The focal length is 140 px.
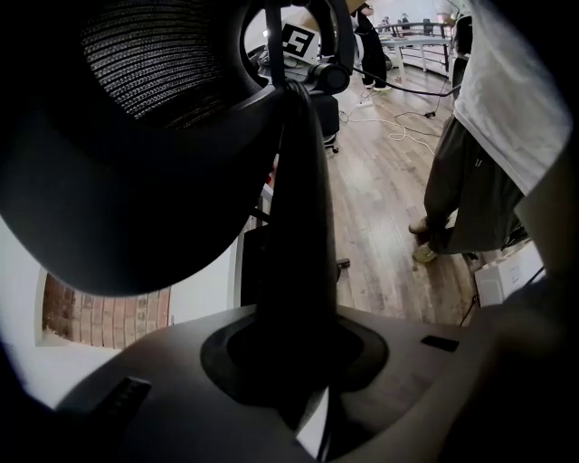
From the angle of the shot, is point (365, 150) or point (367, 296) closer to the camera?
point (367, 296)

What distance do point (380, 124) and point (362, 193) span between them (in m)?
1.089

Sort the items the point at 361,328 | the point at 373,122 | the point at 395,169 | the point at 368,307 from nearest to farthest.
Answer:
the point at 361,328 → the point at 368,307 → the point at 395,169 → the point at 373,122

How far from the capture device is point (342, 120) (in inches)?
61.91

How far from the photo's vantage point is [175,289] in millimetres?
635

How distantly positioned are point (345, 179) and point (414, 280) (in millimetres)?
1037

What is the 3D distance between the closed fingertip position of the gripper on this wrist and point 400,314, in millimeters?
997

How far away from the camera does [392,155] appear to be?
40.95 inches

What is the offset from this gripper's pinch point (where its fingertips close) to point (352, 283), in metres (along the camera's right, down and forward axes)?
(0.429, 0.317, 0.783)

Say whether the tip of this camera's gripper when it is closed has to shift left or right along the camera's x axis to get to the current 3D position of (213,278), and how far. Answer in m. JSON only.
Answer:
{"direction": "left", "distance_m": 0.334}

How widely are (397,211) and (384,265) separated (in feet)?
1.423

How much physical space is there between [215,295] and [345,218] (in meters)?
1.046

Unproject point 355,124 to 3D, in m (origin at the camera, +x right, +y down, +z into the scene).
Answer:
(0.850, -1.435, 1.438)

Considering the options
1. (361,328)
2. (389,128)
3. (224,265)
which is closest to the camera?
(361,328)

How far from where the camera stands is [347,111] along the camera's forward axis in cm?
157.2

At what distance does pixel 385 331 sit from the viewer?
5.2cm

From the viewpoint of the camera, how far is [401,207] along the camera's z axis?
2.875 feet

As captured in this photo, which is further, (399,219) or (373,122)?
(373,122)

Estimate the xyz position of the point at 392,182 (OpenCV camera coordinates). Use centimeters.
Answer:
(86.3, -42.6, 97.3)

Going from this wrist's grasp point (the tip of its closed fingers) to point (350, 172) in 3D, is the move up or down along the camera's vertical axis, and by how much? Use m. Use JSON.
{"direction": "up", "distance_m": 0.647}

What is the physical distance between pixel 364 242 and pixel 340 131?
60.64 inches

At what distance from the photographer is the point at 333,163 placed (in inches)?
54.51

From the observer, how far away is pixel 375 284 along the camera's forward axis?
0.807 metres

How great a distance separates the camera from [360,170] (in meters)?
1.175

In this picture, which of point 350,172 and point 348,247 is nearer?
point 348,247

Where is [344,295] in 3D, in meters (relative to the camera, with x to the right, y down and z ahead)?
(0.380, 0.456, 0.890)

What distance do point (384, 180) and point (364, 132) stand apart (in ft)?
2.653
